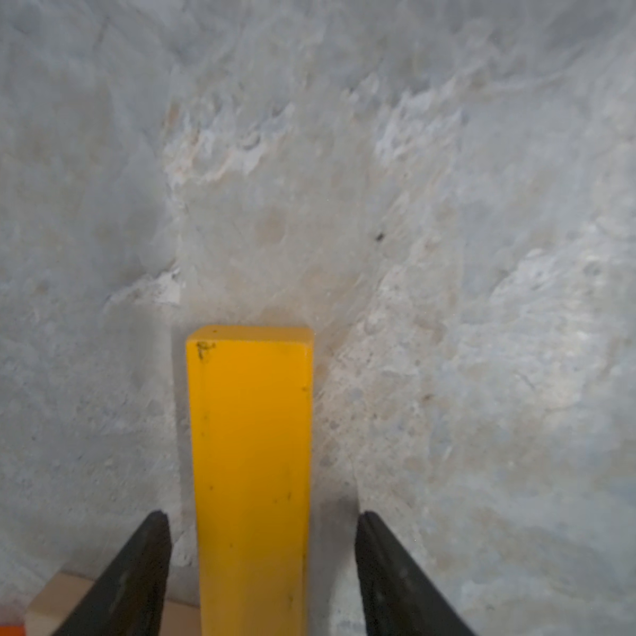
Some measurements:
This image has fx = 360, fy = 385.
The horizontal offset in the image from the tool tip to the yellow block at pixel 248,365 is 0.4 centimetres to the left.
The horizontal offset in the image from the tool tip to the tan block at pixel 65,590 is 6.6 centimetres to the left.
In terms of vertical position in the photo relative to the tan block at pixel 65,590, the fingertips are further up.
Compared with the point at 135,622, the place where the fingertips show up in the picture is higher.
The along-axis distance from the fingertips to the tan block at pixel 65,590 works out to 0.6 centimetres.
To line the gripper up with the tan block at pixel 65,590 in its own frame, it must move 3.9 centimetres down.
